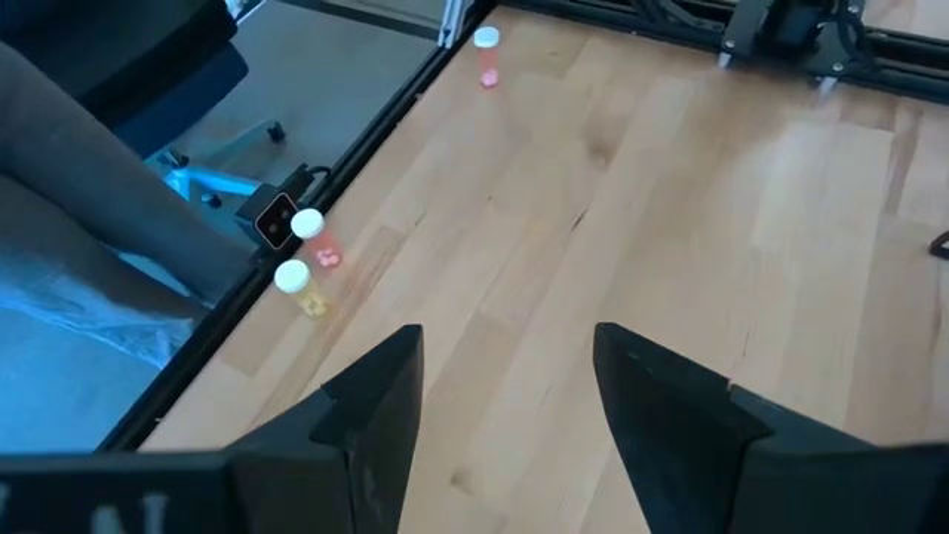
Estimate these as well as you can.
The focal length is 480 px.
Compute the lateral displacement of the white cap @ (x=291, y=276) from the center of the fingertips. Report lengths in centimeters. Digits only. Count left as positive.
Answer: +15.6
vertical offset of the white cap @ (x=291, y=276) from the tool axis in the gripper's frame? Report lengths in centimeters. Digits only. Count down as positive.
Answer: +9.0
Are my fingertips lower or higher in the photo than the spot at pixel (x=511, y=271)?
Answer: lower
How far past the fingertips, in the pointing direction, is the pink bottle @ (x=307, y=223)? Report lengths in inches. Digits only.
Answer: 11.8
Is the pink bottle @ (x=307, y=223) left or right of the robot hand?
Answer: left
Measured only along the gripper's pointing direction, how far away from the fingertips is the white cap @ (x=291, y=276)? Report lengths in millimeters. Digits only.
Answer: 260
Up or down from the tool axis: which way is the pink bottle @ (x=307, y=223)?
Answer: down
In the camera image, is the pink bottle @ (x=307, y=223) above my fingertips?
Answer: yes
